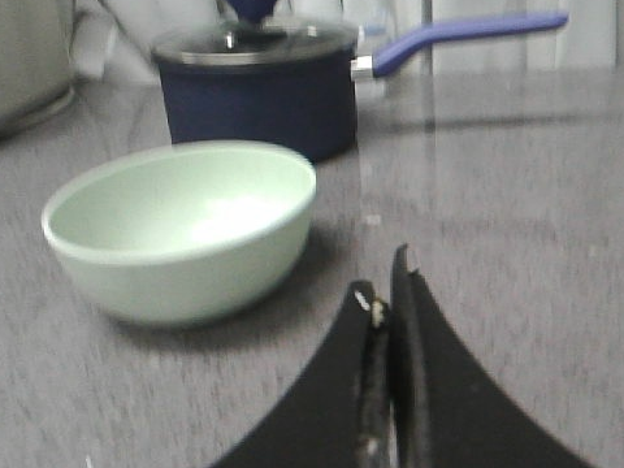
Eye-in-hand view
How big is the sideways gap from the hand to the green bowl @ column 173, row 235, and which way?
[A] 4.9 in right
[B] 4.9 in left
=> B
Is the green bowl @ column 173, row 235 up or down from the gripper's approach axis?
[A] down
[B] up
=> A
